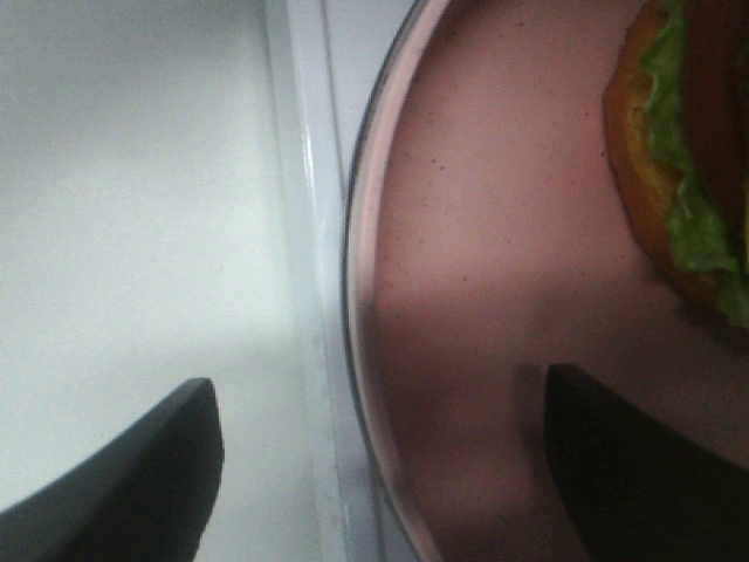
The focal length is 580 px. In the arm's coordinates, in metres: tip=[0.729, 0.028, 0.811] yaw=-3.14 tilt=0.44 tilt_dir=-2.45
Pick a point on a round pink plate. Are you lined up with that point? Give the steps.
Round pink plate: pixel (492, 234)
Where the gripper would land: (376, 412)
Error right in the image ≈ 0.035 m
Error up in the image ≈ 0.036 m
Image right, in the arm's axes = (cos(yaw), sin(yaw)) = (cos(-3.14), sin(-3.14)) = (-1.000, -0.002)
Image up, in the arm's axes = (-sin(yaw), cos(yaw)) = (0.002, -1.000)
Move = error right × image right + error up × image up = 0.035 × (-1.000, -0.002) + 0.036 × (0.002, -1.000) = (-0.035, -0.036) m
New position = tip + move = (0.729, 0.028) + (-0.035, -0.036) = (0.694, -0.008) m
Distance to move = √((-0.035)² + (-0.036)²) = 0.050 m
Lined up (within 0.02 m)? 0.050 ≥ 0.02, so no
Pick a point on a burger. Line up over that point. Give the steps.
Burger: pixel (679, 176)
Where the gripper would land: (376, 412)
Error right in the image ≈ 0.063 m
Error up in the image ≈ 0.049 m
Image right, in the arm's axes = (cos(yaw), sin(yaw)) = (cos(-3.14), sin(-3.14)) = (-1.000, -0.002)
Image up, in the arm's axes = (-sin(yaw), cos(yaw)) = (0.002, -1.000)
Move = error right × image right + error up × image up = 0.063 × (-1.000, -0.002) + 0.049 × (0.002, -1.000) = (-0.063, -0.049) m
New position = tip + move = (0.729, 0.028) + (-0.063, -0.049) = (0.666, -0.021) m
Distance to move = √((-0.063)² + (-0.049)²) = 0.080 m
Lined up before the move (within 0.02 m)? 0.080 ≥ 0.02, so no
